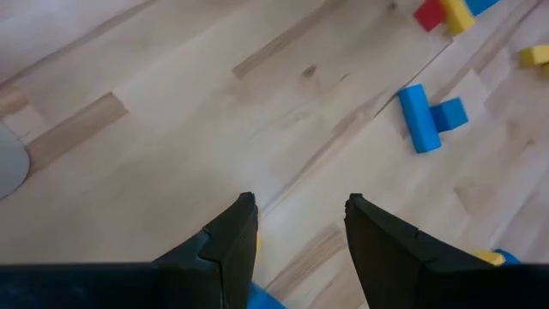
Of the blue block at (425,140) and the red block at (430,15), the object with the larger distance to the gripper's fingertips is the red block.
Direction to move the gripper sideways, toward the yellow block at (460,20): right.
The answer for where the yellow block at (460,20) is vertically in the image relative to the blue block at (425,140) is up.
